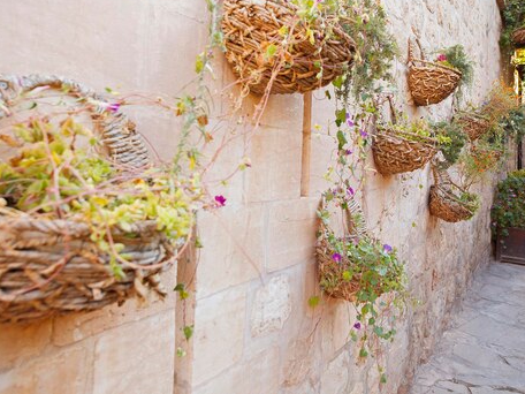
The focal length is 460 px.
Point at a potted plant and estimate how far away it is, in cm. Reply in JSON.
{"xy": [362, 274], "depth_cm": 158.4}
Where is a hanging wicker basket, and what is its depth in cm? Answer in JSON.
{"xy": [265, 31], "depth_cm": 111.4}
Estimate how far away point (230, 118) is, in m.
1.252
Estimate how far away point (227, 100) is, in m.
1.254
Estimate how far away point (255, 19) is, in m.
1.107
